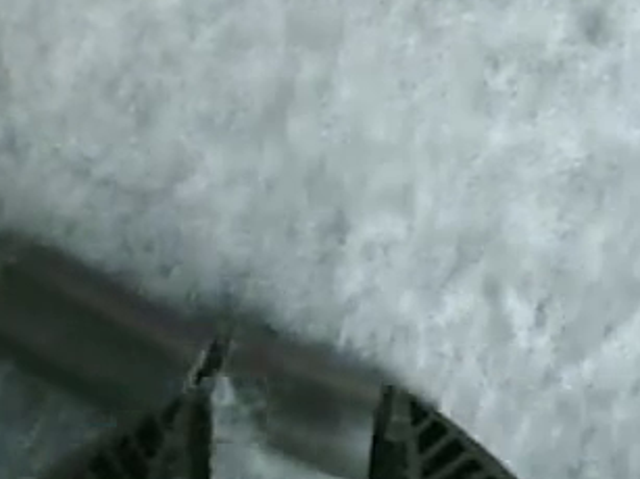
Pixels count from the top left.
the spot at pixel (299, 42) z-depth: 0.169 meters
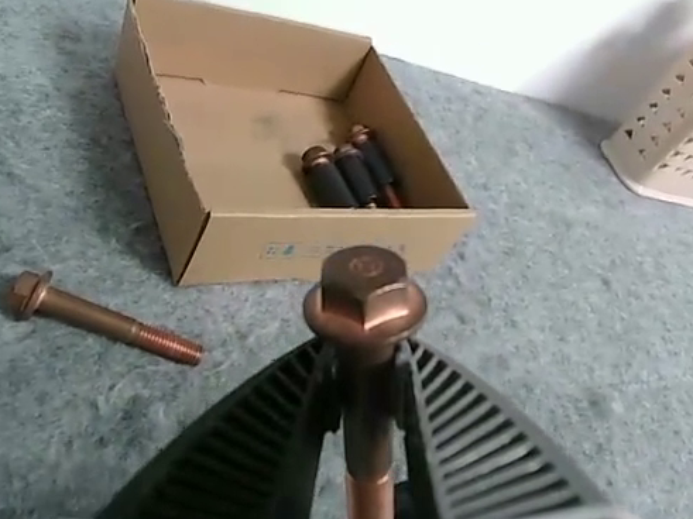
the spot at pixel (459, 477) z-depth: 0.091 meters
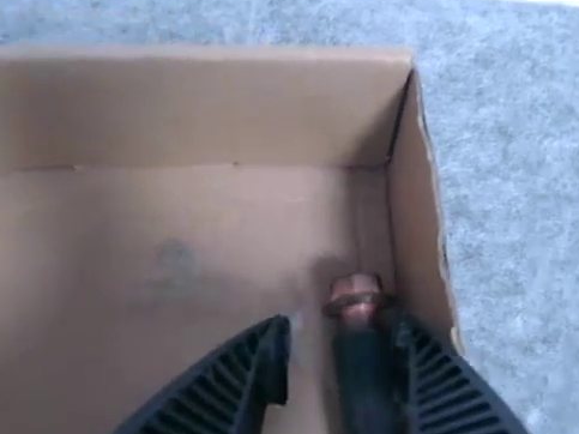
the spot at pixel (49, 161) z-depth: 0.176 meters
